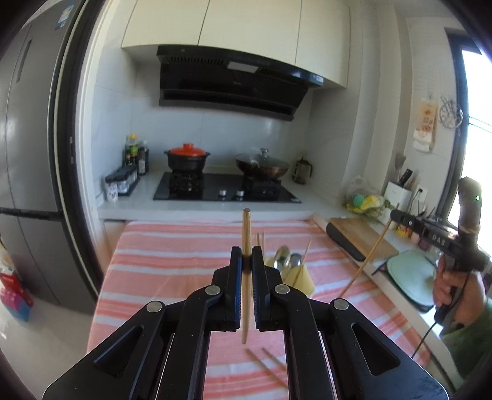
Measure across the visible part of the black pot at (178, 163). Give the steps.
True size ~ 19.6 cm
Edge pixels: (167, 160), (205, 162)
Apparent size = sqrt((205 - 167)**2 + (162 - 160)**2) = 38 px
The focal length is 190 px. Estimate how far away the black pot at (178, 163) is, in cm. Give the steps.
Distance from the camera = focal length * true size / apparent size = 190 * 19.6 / 38 = 98.0 cm
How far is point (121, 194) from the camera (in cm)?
75.4
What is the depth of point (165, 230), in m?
0.682
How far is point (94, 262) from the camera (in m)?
0.644
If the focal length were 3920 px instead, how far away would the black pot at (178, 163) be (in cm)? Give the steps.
Distance from the camera = focal length * true size / apparent size = 3920 * 19.6 / 38 = 2021.9 cm
